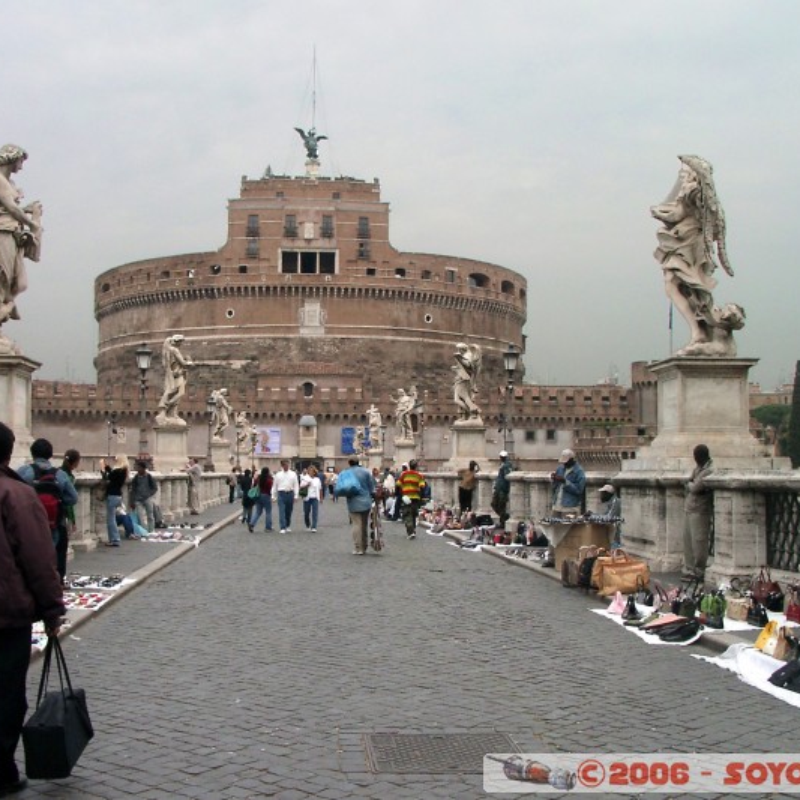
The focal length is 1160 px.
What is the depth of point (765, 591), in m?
8.250
